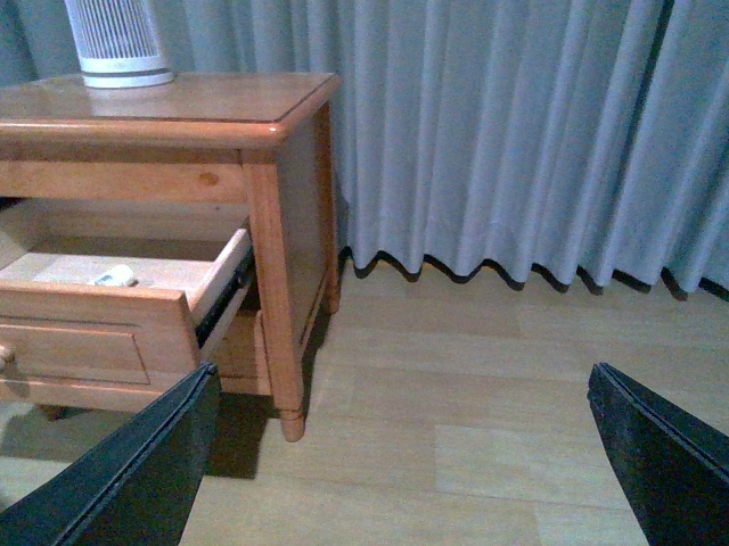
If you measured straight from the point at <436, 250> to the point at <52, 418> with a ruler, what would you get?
About 0.84 m
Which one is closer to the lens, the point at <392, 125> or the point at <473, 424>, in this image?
The point at <473, 424>
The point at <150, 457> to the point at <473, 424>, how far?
About 0.75 m
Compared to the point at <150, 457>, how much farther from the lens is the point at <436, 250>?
About 1.04 m
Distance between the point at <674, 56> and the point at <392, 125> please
About 0.53 m
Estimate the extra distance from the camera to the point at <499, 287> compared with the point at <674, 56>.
About 0.29 m
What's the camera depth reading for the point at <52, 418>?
About 0.75 m
